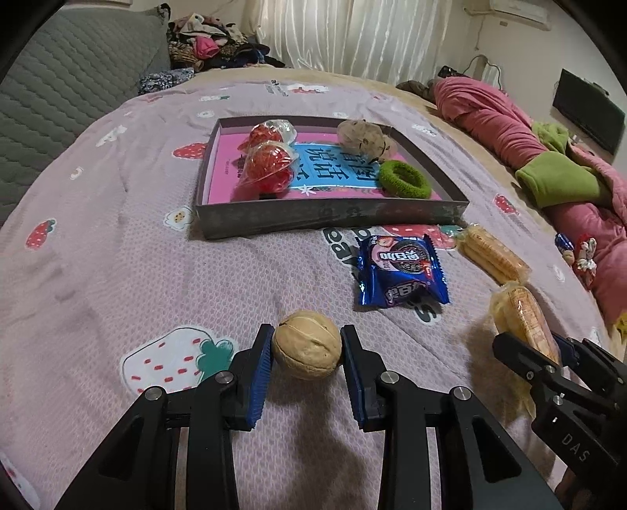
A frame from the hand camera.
Which would a lidar pulse from the camera bounce back from sooner: the blue cookie packet at <399, 268> or the beige spotted scrunchie? the blue cookie packet
If the camera may only move in a straight line, which of the blue cookie packet at <399, 268> or the beige spotted scrunchie is the longer trip to bump? the beige spotted scrunchie
